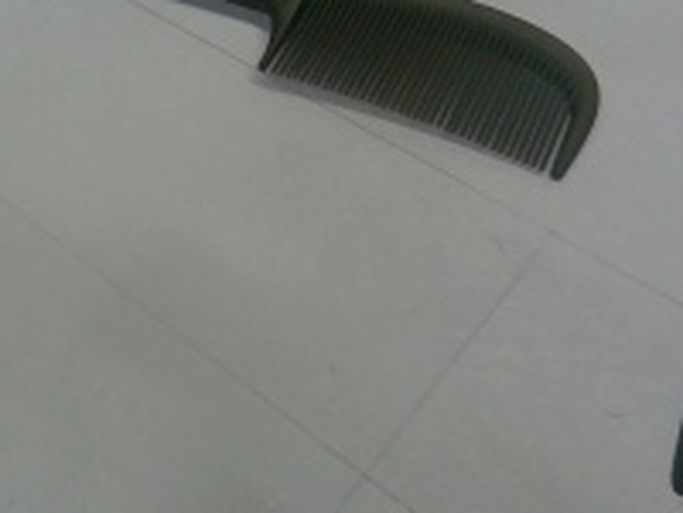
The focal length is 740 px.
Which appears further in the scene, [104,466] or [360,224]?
[360,224]

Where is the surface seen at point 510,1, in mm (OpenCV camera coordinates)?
(58, -89, 277)

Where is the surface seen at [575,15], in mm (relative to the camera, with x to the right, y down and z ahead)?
(78, -82, 273)

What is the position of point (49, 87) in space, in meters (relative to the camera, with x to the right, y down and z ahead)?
(-0.106, -0.062, 0.262)

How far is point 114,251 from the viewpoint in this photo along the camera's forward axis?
0.228 metres

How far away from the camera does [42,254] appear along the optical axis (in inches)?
8.97

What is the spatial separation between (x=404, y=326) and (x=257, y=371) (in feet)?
0.144

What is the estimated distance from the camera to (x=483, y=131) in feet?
0.812

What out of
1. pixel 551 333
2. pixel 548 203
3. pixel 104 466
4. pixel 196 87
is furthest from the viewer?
pixel 196 87

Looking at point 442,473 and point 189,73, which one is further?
point 189,73

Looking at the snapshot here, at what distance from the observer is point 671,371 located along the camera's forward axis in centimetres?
21.0

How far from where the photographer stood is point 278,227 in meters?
0.232

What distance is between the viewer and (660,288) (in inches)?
8.74

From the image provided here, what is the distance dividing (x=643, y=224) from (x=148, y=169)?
0.154 meters

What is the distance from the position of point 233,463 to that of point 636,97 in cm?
17.2

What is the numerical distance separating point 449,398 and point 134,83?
154 mm

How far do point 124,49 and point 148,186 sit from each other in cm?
6.3

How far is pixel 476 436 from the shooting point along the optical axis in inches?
7.91

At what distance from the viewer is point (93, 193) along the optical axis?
239 mm

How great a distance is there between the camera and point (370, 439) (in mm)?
200

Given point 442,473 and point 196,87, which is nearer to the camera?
point 442,473

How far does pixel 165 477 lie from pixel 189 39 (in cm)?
16.0

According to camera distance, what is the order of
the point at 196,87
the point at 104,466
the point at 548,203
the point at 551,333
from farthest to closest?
the point at 196,87, the point at 548,203, the point at 551,333, the point at 104,466
